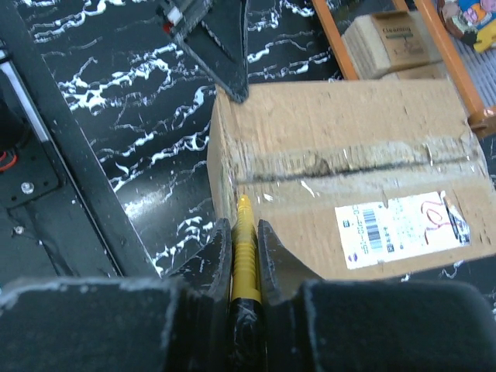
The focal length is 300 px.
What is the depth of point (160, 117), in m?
0.454
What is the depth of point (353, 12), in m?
0.577
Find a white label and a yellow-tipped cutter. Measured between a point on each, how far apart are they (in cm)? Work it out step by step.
White label: pixel (399, 225), depth ≈ 26.6 cm
Yellow-tipped cutter: pixel (244, 236), depth ≈ 12.7 cm
Gap across the image ≈ 13.4 cm
Depth gap = 26.6 - 12.7 = 13.9 cm
Distance = √(gap across the image² + depth gap²) = √(13.4² + 13.9²) = 19.3 cm
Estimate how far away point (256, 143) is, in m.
0.264
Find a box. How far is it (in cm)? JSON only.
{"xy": [349, 124], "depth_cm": 28.4}
